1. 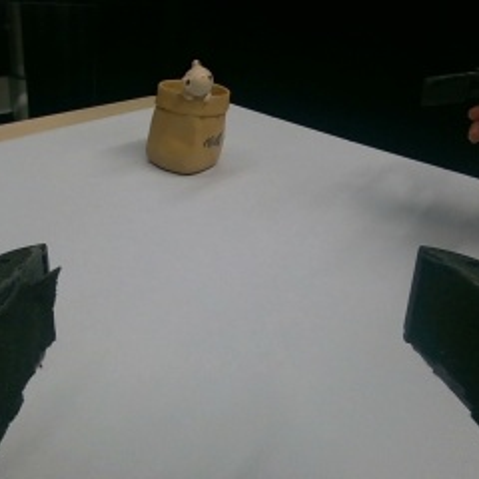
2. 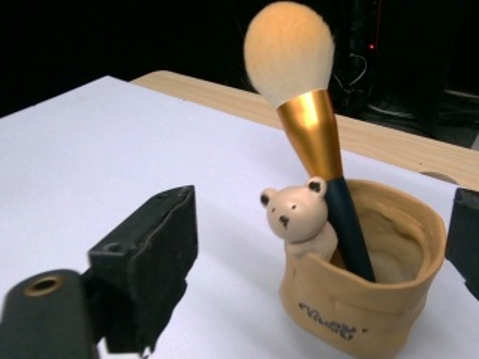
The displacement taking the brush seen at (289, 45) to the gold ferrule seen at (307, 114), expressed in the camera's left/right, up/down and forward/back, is 0.4 inches right, 1.3 inches down and 0.3 inches forward.
